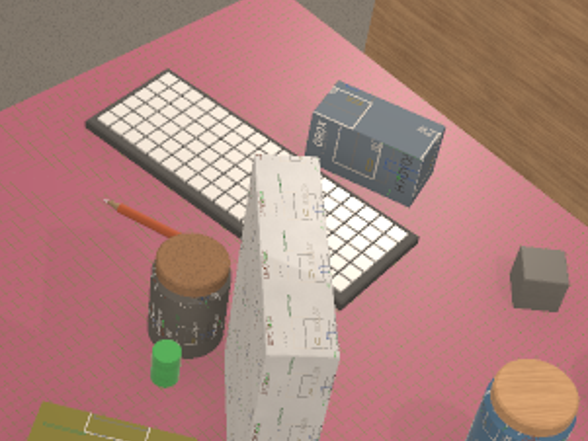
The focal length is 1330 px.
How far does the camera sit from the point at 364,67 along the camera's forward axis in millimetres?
1571

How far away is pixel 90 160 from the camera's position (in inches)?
55.46

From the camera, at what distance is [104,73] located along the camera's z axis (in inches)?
59.34

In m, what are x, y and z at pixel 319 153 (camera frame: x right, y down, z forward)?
(0.027, -0.072, 1.432)

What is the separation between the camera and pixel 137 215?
4.429ft

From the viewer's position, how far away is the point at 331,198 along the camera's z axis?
1396mm

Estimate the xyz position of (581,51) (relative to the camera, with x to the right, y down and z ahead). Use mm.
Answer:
(347, -204, 1634)

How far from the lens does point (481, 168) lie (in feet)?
4.847

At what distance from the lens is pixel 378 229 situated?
137.3 centimetres

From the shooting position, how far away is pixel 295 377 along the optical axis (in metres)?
0.945

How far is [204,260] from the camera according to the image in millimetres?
1191

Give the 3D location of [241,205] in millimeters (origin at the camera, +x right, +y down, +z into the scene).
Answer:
(-54, -15, 1368)
